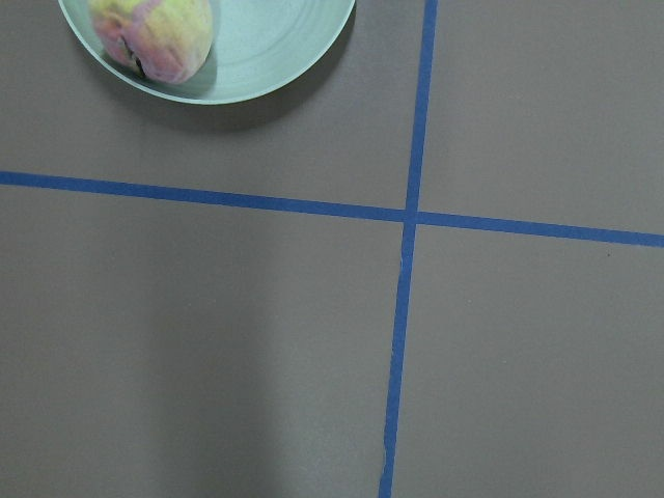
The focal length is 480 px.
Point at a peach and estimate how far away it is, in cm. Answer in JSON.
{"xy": [154, 36], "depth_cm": 31.1}
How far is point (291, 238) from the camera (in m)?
0.38
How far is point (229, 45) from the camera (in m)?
0.37
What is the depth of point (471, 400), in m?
0.39
